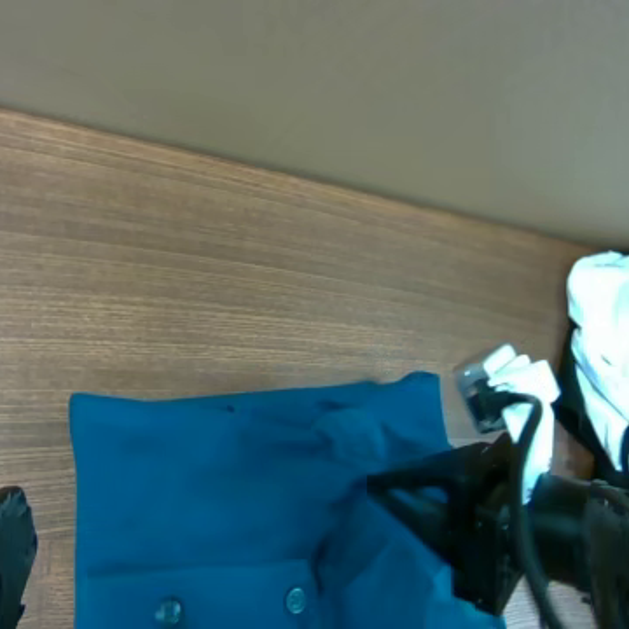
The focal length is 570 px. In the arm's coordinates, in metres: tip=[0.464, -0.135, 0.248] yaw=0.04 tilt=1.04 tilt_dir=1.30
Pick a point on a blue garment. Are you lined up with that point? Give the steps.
Blue garment: at (235, 530)
Spot straight below the gripper: (79, 589)
Offset right in the image ≈ 0.082 m
Offset up in the image ≈ 0.036 m
Image right, in the arm's axes = (cos(yaw), sin(yaw)) = (cos(0.04), sin(0.04)) = (0.999, 0.040)
Image up, in the arm's axes = (-sin(yaw), cos(yaw)) = (-0.040, 0.999)
Move = offset right × image right + offset up × image up = 0.082 × (0.999, 0.040) + 0.036 × (-0.040, 0.999) = (0.080, 0.039) m
Goal = tip + move = (0.464, -0.135) + (0.080, 0.039) = (0.544, -0.096) m
Distance to move = √(0.080² + 0.039²) = 0.089 m
Lined up (within 0.02 m)? 0.089 ≥ 0.02, so no
